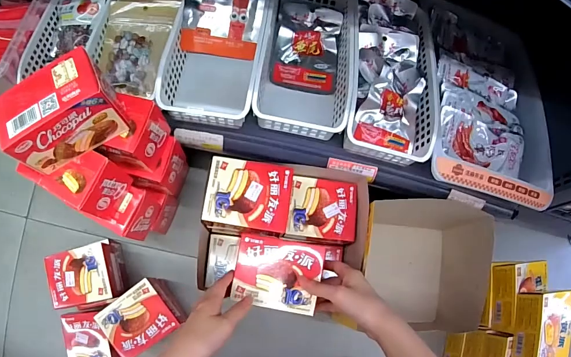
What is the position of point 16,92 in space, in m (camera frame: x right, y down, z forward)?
(-0.255, -0.093, 0.269)

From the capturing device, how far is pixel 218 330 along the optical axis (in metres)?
0.322

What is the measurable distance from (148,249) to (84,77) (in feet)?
1.304

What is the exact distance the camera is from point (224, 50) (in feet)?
1.627

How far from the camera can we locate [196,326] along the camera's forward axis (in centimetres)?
32.2

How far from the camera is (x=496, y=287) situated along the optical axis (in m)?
0.497

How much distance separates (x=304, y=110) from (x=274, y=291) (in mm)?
251

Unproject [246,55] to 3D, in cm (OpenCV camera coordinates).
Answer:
(-5.2, -18.4, 51.0)

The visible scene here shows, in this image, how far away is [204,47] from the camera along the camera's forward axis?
0.486m

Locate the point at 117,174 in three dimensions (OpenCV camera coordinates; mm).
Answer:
(-197, -7, 390)

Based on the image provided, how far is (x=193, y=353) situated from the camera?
297 mm

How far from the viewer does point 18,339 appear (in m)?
0.512

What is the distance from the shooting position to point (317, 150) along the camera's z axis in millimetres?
500

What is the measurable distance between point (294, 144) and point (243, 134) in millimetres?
73

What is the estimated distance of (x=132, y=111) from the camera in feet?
1.207

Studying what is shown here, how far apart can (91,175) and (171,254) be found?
0.303m

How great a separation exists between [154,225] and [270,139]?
8.76 inches
